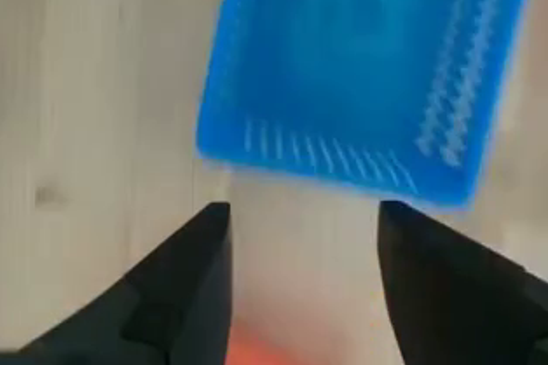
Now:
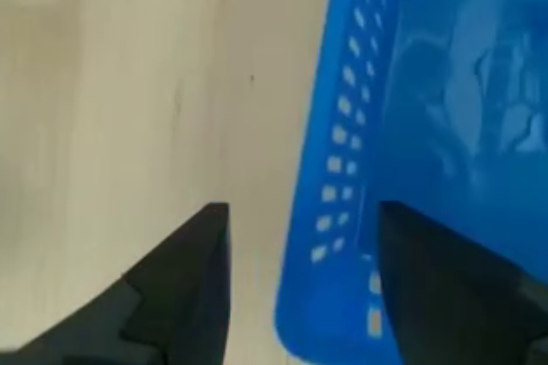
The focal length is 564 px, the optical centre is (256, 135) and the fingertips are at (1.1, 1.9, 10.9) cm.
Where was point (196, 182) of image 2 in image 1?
[137, 70]
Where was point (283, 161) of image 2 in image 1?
[196, 57]
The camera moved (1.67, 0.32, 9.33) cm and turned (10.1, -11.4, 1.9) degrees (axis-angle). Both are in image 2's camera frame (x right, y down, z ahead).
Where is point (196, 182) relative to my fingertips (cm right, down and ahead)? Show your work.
Same point in image 1: (137, 70)
Lens distortion: small
With the camera's turn undone = (137, 70) rotated by (-10.1, 11.4, -1.9) degrees = (251, 172)
Shift in x = 251 - 196 = 55 px
Pixels from centre = 251 - 256 = -5 px
Depth = (focal length * move right - pixels from centre * move ahead) / shift = (564 * 1.67 - (-5) * 9.33) / 55 = (941.88 - (-46.65)) / 55 = 988.53 / 55 = 18.0 cm
Right of the camera = (x - centre x) * depth / focal length = (196 - 256) * 18.0 / 564 = -1.9 cm
Down from the camera = (y - centre y) * depth / focal length = (182 - 135) * 18.0 / 564 = 1.5 cm
Offset = (right, down, depth) - fingertips = (-1.9, 1.5, 18.0) - (1.1, 1.9, 10.9) = (-3.0, -0.4, 7.1) cm
If I closed now, would that point be between the fingertips? no
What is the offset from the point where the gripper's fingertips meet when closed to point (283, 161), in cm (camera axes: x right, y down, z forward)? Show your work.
Same point in image 1: (196, 57)
Lens distortion: small
With the camera's turn undone = (196, 57) rotated by (-10.1, 11.4, -1.9) degrees = (308, 157)
Shift in x = 308 - 283 = 25 px
Pixels from centre = 308 - 256 = 52 px
Depth = (focal length * move right - pixels from centre * move ahead) / shift = (564 * 1.67 - 52 * 9.33) / 25 = (941.88 - 485.16) / 25 = 456.72 / 25 = 18.3 cm
Right of the camera = (x - centre x) * depth / focal length = (283 - 256) * 18.3 / 564 = 0.9 cm
Down from the camera = (y - centre y) * depth / focal length = (161 - 135) * 18.3 / 564 = 0.8 cm
Offset = (right, down, depth) - fingertips = (0.9, 0.8, 18.3) - (1.1, 1.9, 10.9) = (-0.2, -1.1, 7.4) cm
If I closed now, would that point be between the fingertips? no
